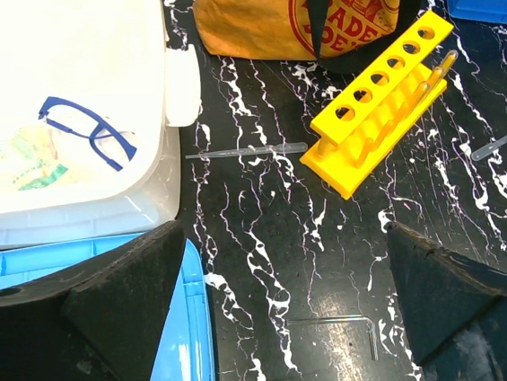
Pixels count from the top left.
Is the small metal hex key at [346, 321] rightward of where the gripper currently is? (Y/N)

Y.

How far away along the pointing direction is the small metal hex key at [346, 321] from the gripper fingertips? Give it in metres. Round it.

0.05 m.

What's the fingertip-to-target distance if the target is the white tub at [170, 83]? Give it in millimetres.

211 mm.

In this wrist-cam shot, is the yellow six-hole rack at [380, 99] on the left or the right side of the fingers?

Right.

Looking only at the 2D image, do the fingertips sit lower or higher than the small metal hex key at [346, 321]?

Higher.

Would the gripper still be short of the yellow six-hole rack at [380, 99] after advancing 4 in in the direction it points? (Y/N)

Y.

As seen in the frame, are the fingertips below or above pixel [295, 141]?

Below.

